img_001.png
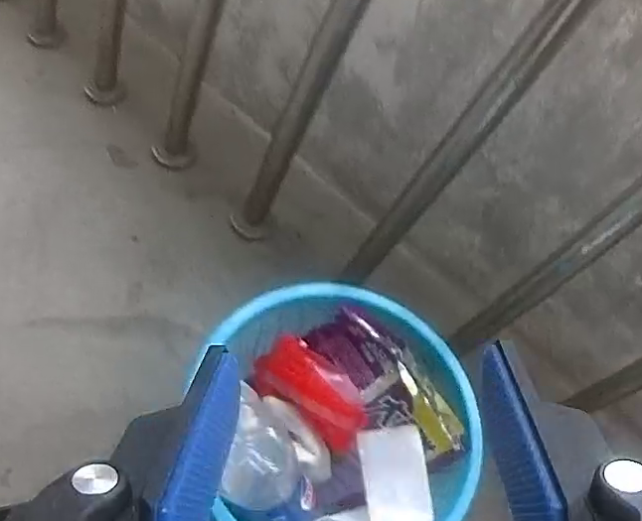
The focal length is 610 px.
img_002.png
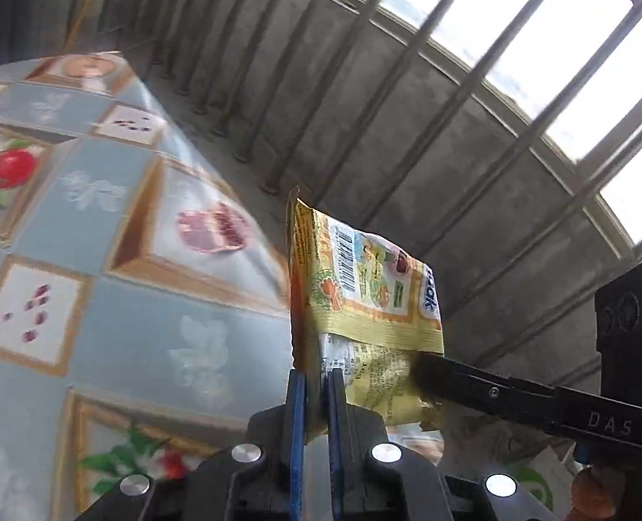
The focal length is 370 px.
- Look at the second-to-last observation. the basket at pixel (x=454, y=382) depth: 52.4 cm
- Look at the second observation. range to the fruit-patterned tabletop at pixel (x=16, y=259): 18.3 cm
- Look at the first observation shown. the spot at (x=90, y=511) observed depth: 7.5 cm
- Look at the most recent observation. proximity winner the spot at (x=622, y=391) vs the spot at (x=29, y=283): The spot at (x=622, y=391)
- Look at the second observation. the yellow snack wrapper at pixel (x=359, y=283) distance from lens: 14.6 cm
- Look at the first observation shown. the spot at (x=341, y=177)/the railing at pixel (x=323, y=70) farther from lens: The spot at (x=341, y=177)
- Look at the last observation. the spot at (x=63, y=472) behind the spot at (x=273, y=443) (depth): 4.9 cm
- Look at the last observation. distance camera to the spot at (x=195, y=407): 18.7 cm
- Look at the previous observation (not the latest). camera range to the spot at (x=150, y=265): 71.8 cm
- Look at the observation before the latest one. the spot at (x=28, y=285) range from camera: 65.2 cm
